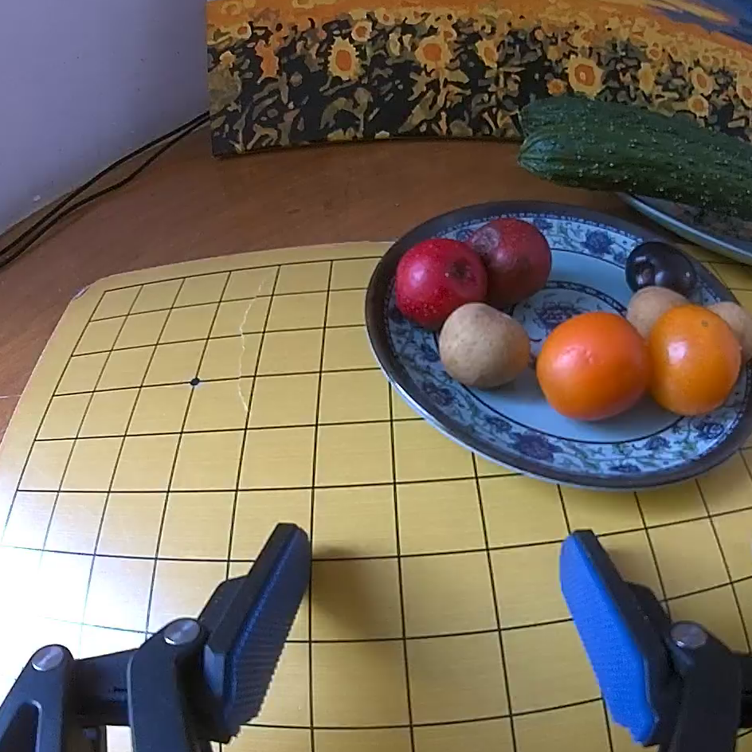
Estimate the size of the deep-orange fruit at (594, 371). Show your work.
Real size ~ 3.0 cm
Opposite edges: (571, 317), (614, 415)
Apparent size = sqrt((614 - 571)**2 + (415 - 317)**2) = 107 px
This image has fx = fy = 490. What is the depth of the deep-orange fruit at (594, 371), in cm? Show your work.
Distance from the camera = focal length * real size / apparent size = 490 * 3.0 / 107 = 13.7 cm
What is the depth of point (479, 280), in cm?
15.7
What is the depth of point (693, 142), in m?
0.190
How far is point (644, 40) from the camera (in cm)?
26.3
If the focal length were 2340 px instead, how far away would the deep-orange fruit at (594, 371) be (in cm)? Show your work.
Distance from the camera = focal length * real size / apparent size = 2340 * 3.0 / 107 = 65.6 cm
